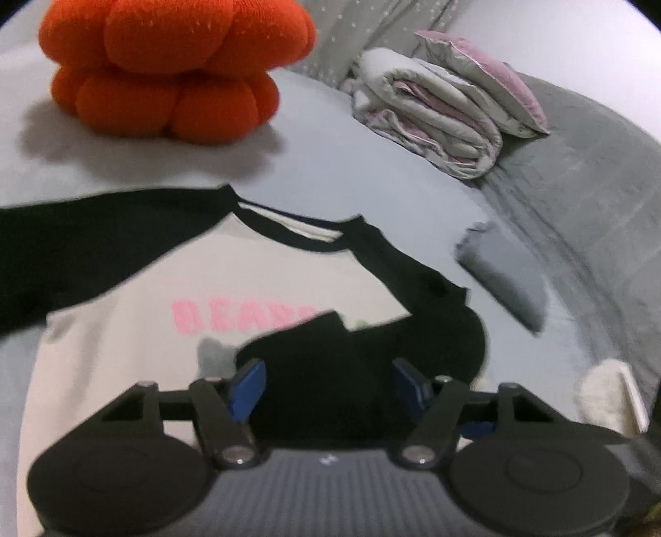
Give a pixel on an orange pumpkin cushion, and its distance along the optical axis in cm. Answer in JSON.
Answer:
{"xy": [173, 70], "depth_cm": 22.0}

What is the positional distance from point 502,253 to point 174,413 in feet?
1.76

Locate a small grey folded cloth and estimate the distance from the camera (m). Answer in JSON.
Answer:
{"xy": [503, 273], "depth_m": 0.436}

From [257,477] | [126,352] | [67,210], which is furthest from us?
[67,210]

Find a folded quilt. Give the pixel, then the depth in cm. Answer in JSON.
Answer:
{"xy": [438, 119], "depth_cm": 81.4}

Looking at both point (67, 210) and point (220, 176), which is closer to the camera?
point (67, 210)

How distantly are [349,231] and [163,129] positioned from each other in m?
0.26

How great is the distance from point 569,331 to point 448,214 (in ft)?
1.29

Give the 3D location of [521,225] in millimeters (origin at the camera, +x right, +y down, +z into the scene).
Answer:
(619, -212, 835)

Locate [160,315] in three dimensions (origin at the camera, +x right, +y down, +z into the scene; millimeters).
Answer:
(-105, 15, 175)

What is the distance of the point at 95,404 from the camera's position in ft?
0.39

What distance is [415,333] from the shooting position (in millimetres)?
263

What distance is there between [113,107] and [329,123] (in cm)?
53.8

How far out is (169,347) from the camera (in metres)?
0.17

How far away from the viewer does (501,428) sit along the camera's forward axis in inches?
2.58

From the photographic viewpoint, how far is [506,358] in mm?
353

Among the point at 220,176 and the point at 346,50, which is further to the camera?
the point at 346,50

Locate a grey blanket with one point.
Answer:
(598,186)

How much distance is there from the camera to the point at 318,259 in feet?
0.95

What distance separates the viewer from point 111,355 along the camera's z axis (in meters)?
0.14

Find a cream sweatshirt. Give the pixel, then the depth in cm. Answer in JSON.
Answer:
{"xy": [124, 331], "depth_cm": 15.5}

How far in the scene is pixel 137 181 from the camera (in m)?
0.24
